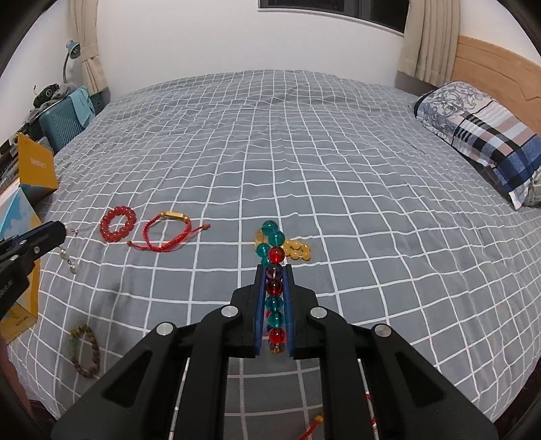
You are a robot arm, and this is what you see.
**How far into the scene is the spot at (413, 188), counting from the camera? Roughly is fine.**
around 31 cm

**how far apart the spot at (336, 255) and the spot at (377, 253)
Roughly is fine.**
around 5 cm

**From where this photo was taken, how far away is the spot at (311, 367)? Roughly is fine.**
around 14 cm

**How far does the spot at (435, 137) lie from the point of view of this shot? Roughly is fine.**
around 56 cm

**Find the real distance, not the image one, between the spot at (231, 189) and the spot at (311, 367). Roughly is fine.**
around 25 cm

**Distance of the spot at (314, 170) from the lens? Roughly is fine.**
around 35 cm

